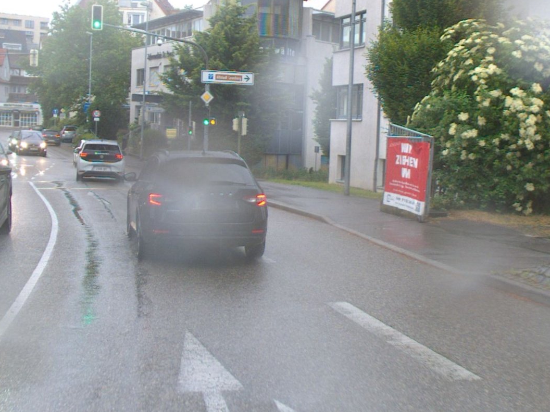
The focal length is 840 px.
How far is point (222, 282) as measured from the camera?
33.6 feet

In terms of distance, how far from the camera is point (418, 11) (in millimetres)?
23725

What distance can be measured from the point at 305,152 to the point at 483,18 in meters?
40.1

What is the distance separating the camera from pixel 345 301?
8808 mm

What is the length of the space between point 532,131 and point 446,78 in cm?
368

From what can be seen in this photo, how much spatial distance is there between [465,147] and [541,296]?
12.1 metres

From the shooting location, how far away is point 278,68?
185 ft

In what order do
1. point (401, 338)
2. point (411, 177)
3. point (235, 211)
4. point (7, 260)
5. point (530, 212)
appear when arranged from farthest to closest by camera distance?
1. point (530, 212)
2. point (411, 177)
3. point (7, 260)
4. point (235, 211)
5. point (401, 338)

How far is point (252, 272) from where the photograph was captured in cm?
1075

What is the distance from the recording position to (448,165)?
827 inches

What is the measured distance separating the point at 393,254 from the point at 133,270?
13.8 ft

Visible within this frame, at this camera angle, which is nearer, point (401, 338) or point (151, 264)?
point (401, 338)

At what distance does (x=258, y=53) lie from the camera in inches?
2218

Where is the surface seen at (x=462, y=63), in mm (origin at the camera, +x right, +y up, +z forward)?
(4889, 3540, 21616)

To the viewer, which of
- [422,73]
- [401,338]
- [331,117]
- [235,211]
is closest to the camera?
[401,338]

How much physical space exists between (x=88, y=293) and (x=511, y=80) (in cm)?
1422

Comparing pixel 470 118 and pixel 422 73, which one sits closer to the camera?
pixel 470 118

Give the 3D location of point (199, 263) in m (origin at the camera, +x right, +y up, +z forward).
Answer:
(-0.95, -0.68, 10.60)

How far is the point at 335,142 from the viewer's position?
37.3m

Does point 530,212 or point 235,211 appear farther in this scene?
point 530,212

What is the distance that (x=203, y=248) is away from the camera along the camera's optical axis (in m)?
10.7

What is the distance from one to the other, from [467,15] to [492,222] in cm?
721

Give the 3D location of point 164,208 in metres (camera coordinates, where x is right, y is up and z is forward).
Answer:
(-1.39, -0.03, 10.70)
